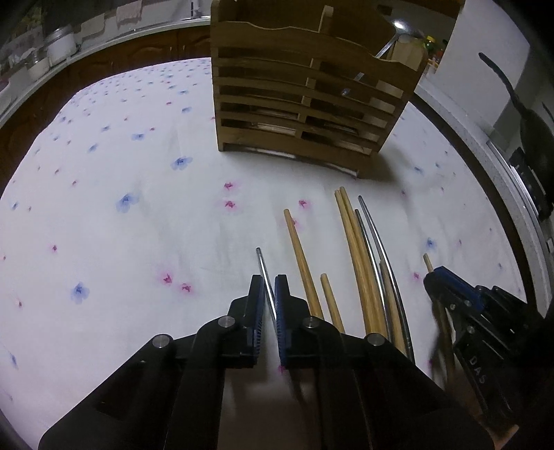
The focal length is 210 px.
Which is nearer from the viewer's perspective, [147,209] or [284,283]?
[284,283]

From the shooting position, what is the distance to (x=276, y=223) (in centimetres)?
14.8

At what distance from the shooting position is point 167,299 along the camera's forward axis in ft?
0.366

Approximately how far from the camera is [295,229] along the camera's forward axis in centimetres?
14.7

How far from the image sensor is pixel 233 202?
0.152 meters

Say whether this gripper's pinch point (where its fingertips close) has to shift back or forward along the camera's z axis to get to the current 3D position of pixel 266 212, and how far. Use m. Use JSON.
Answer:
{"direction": "forward", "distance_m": 0.020}

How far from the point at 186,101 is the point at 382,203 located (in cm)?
25.2

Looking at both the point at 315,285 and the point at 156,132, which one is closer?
the point at 315,285

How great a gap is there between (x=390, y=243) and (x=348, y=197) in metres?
0.052

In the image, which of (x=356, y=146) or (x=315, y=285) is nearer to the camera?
(x=315, y=285)

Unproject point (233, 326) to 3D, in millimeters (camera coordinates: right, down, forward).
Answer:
(-13, 39, 77)

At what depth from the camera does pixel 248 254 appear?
133 mm

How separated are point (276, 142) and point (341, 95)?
0.220ft

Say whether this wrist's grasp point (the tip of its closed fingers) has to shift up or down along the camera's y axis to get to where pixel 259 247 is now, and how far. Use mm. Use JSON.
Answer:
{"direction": "up", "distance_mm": 22}

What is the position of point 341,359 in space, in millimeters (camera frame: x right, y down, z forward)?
(25, 44, 58)

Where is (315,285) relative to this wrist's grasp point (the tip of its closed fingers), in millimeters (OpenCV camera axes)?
(30, 1, -3)

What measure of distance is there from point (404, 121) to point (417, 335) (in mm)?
337

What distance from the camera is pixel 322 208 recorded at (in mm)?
159

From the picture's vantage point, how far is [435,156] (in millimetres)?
238

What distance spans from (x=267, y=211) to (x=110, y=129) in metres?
0.222

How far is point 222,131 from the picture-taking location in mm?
162

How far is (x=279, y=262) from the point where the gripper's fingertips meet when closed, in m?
0.016

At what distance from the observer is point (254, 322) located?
0.081 meters

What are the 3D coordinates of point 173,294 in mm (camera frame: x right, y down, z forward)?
(-55, 40, 114)

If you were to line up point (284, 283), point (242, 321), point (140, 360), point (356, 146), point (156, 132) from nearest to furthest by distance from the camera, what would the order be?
point (140, 360)
point (242, 321)
point (284, 283)
point (356, 146)
point (156, 132)

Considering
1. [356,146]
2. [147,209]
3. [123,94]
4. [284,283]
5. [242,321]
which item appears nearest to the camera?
[242,321]

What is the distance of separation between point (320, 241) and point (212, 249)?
7.2 cm
